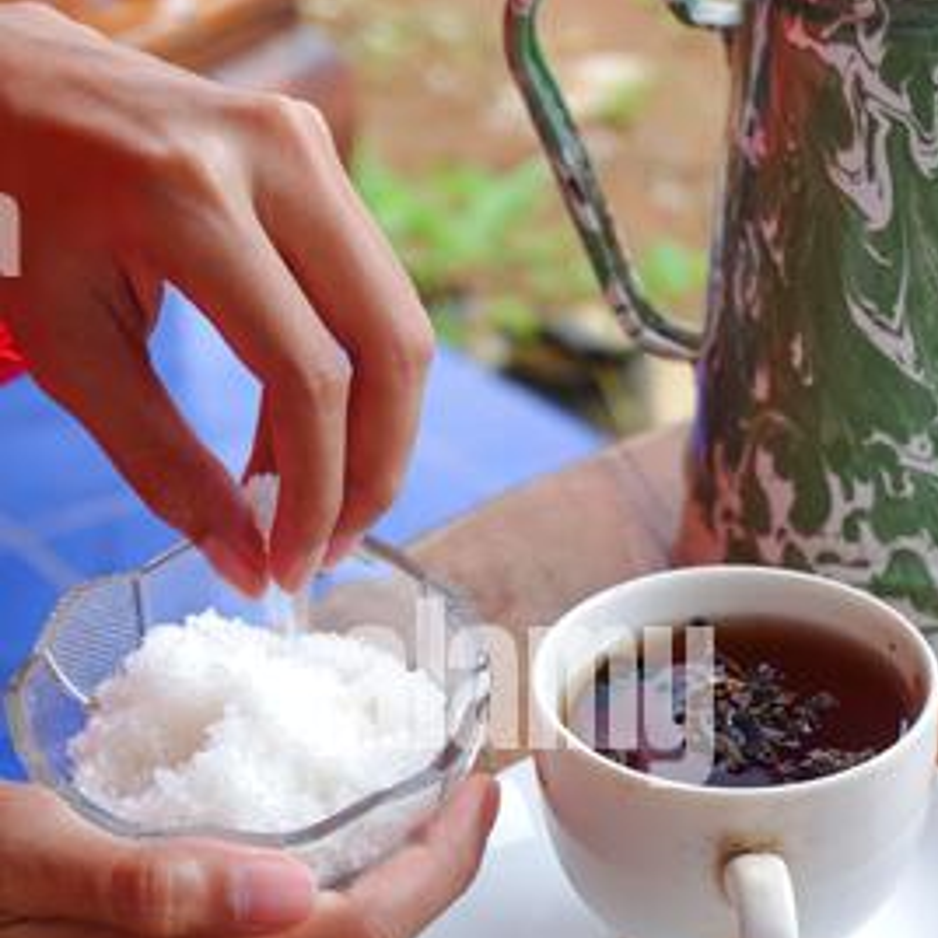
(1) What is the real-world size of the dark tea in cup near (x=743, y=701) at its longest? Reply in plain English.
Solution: End to end, the dark tea in cup near (x=743, y=701) spans about 7.8 centimeters.
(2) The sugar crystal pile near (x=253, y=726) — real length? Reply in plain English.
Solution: End to end, the sugar crystal pile near (x=253, y=726) spans about 8.1 centimeters.
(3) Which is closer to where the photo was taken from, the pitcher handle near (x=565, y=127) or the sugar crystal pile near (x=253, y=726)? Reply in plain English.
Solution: In the comparison between the pitcher handle near (x=565, y=127) and the sugar crystal pile near (x=253, y=726), the closer to the camera is the sugar crystal pile.
